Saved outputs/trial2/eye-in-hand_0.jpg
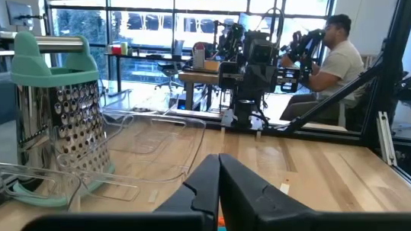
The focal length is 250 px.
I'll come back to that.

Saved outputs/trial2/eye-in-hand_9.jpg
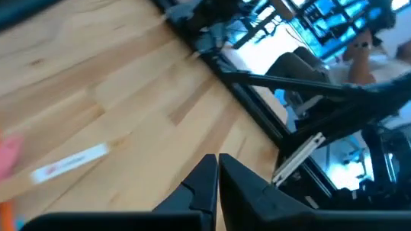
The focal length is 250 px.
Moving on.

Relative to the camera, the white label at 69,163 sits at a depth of 0.8 feet.
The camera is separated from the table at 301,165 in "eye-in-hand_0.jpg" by 1.9 feet.
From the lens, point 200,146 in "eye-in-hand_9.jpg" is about 1.4 feet away.
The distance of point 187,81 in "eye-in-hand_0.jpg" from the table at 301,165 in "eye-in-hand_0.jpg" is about 5.2 feet.
